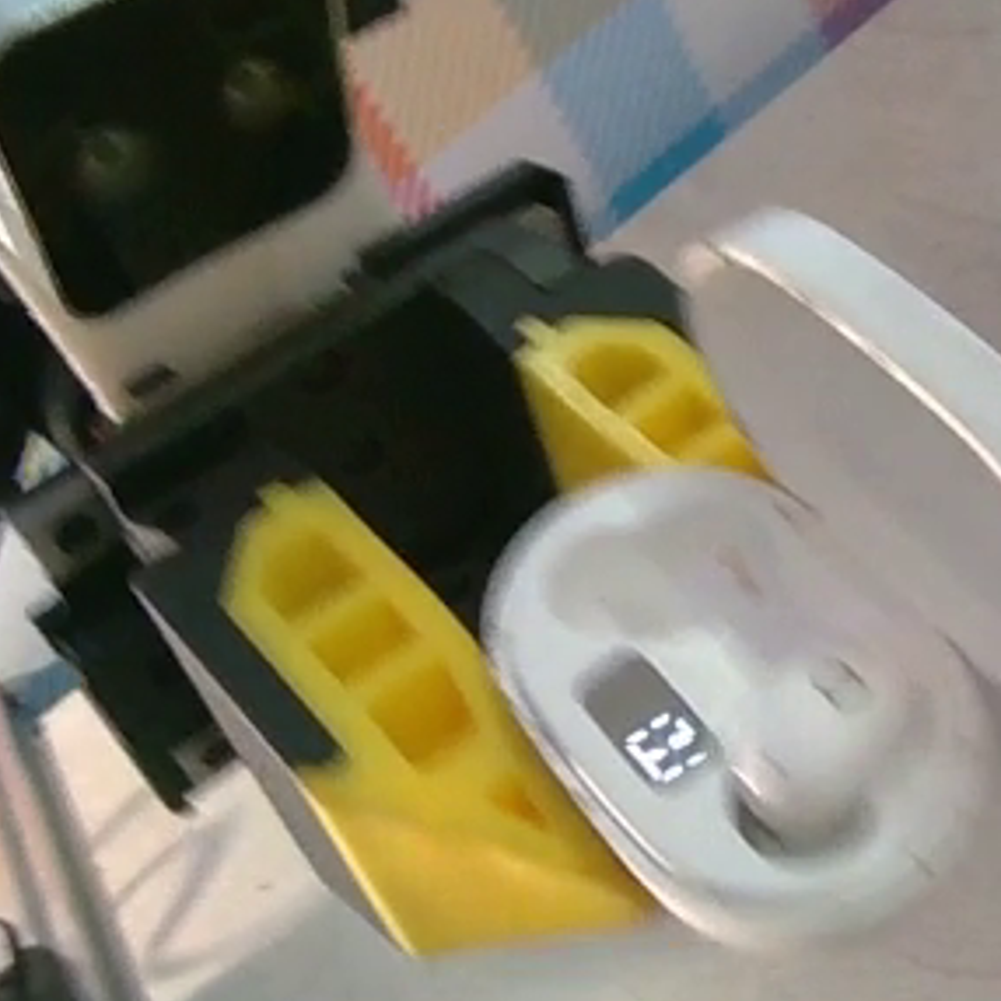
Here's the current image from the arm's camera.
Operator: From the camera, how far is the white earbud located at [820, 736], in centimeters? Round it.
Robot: The white earbud located at [820, 736] sits 13 cm from the camera.
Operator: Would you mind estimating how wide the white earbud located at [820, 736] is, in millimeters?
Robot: The white earbud located at [820, 736] is approximately 13 mm in width.
